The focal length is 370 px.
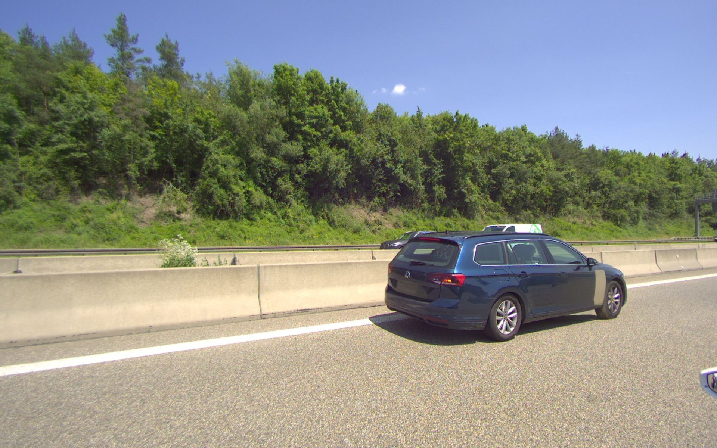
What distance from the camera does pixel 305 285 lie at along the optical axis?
6.47m

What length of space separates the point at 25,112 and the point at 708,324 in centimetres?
3999

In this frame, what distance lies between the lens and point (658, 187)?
7404cm

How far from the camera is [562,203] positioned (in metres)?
62.4

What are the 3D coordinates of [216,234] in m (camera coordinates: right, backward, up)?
(-11.30, -28.72, -0.57)

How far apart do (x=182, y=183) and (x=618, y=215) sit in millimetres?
69623

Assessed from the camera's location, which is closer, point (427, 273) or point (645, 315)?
point (427, 273)

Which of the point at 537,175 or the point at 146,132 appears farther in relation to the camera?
the point at 537,175

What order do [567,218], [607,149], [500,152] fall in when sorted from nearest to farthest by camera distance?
1. [500,152]
2. [567,218]
3. [607,149]

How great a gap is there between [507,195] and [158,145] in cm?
4478

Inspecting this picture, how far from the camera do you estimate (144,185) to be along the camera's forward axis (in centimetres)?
3238

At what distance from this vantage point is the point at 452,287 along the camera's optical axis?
4.69 meters

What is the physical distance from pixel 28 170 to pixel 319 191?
23.3 m

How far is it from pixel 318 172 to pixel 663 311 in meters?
32.8

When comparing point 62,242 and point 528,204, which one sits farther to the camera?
point 528,204

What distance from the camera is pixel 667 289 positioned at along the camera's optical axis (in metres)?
9.14

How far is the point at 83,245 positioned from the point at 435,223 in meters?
32.3

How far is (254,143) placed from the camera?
35.8 meters

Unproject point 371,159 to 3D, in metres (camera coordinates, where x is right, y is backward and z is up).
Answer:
(1.17, -43.72, 7.73)

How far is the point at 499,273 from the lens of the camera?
4994 millimetres

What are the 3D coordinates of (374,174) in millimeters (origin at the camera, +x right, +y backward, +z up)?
(1579, -43130, 5926)

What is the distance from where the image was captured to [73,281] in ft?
16.0

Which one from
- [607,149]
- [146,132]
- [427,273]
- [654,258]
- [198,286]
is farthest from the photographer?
[607,149]
